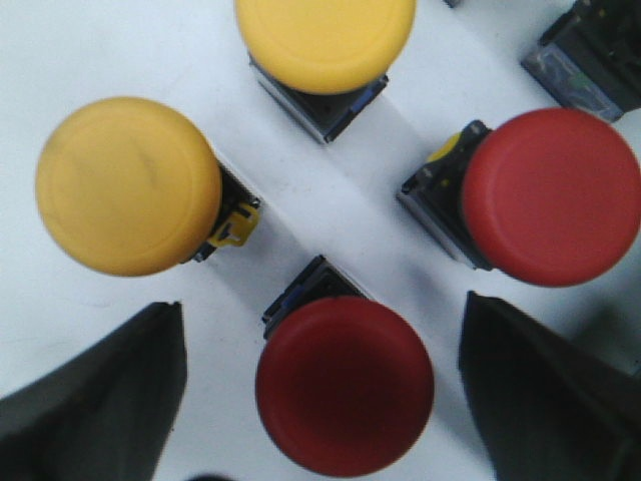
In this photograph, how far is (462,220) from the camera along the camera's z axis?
139 millimetres

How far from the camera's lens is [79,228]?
102mm

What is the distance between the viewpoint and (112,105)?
103 mm

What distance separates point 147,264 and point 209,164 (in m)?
0.025

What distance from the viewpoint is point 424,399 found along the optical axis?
106mm

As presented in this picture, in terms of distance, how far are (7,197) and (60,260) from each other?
29 millimetres

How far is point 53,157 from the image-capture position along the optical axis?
102 mm

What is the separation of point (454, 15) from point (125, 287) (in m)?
0.153

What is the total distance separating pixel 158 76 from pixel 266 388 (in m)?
0.121

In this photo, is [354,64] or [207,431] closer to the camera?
[354,64]

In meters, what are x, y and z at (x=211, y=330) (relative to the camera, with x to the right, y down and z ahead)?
(-0.040, 0.040, 0.178)

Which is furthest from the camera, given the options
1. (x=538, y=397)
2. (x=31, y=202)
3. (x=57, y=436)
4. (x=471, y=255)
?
(x=31, y=202)

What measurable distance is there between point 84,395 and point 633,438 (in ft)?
0.251

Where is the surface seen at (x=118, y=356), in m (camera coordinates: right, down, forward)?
(-0.035, 0.024, 0.086)

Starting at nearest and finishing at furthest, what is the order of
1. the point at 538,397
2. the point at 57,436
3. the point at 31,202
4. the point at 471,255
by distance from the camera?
the point at 57,436 → the point at 538,397 → the point at 471,255 → the point at 31,202

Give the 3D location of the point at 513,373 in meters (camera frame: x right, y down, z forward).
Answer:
(0.037, 0.030, 0.096)

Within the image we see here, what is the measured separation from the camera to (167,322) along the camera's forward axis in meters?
0.108

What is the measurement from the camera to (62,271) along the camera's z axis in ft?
0.579

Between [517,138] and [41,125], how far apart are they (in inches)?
6.22

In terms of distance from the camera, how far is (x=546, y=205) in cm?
10.3

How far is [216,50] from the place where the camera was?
0.578ft

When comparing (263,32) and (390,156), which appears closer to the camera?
(263,32)
